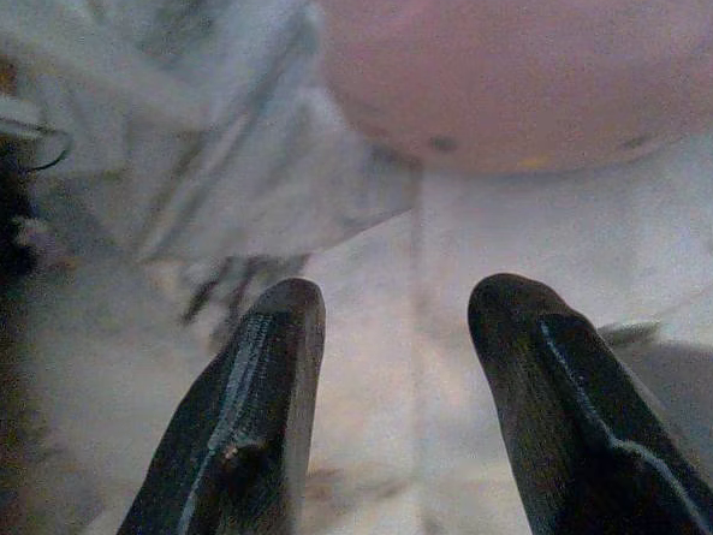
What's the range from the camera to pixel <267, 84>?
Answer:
Approximately 71.4 cm
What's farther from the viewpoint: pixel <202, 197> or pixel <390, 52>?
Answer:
Pixel <202, 197>
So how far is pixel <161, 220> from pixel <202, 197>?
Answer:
Approximately 9.0 cm
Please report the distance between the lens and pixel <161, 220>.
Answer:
Approximately 78.7 cm
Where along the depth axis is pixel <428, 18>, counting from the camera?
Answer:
Approximately 36.0 cm
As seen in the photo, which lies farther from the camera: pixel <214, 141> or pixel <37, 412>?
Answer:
Pixel <37, 412>
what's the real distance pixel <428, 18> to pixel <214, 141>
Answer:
Approximately 46.7 cm
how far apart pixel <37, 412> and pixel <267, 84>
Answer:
Approximately 69.5 cm
